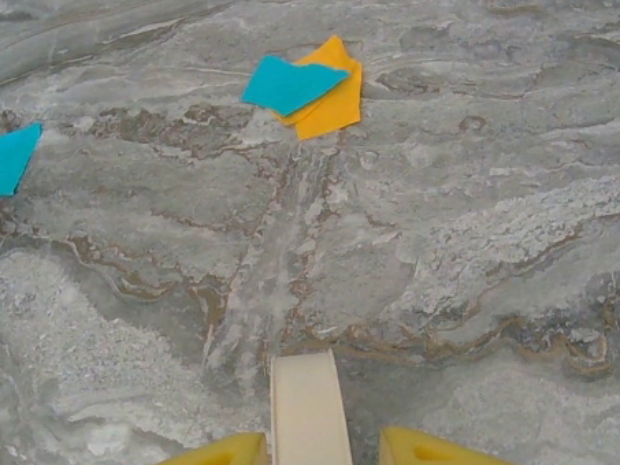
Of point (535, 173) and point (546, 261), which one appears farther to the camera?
point (535, 173)

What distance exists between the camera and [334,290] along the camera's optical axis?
27.7 centimetres

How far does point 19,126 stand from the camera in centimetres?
40.1

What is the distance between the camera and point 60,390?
0.289m

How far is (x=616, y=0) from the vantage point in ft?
1.059

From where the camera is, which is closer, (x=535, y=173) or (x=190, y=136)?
(x=535, y=173)

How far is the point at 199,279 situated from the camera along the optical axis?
0.301 meters

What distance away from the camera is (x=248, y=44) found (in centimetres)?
38.3

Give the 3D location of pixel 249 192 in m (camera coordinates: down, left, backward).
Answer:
(-0.024, 0.036, -0.321)

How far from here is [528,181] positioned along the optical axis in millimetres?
280

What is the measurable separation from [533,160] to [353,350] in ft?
0.459

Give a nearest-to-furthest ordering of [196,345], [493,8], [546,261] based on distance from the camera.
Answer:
[546,261] → [196,345] → [493,8]

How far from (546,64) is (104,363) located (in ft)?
0.995

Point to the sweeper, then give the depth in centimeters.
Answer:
(312, 424), 15.5 centimeters

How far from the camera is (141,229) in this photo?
328 millimetres

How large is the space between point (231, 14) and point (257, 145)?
129 mm

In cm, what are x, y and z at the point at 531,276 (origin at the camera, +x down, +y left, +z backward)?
(2.2, -10.7, -25.6)

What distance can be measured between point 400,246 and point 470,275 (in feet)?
0.127
